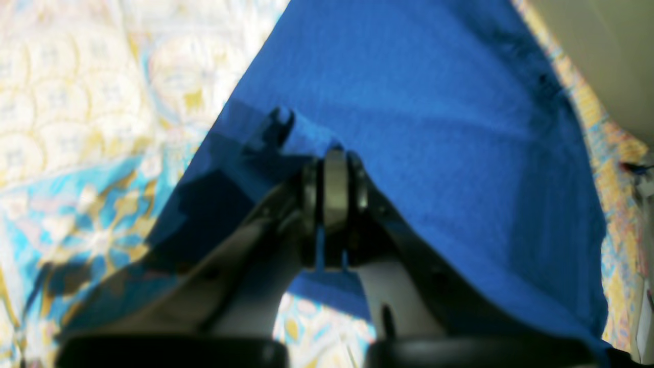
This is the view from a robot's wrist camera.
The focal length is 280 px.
Input: Check whether the distance from the camera to point (170, 184) is below 4 in.
Output: no
Input: Please compare point (176, 303) and point (84, 234) and say which is nearer to the camera. Answer in a sentence.
Output: Comparing point (176, 303) and point (84, 234), the smaller distance from the camera belongs to point (176, 303).
Input: Is point (193, 163) at a shallower depth than point (336, 292)?
Output: yes
Input: What's the camera's distance to point (324, 277) (inches)? Answer in a sentence.
Output: The camera is separated from point (324, 277) by 8.9 in.
Input: How far away from the viewer does point (433, 17) sit (inches)? Answer in a sentence.
Output: Relative to the camera, point (433, 17) sits at a depth of 14.9 in.
Input: Please estimate how far point (336, 292) lies from point (193, 163). Measure in inches. Answer in a sentence.
Output: A string stretched from point (336, 292) to point (193, 163) would measure 5.8 in.
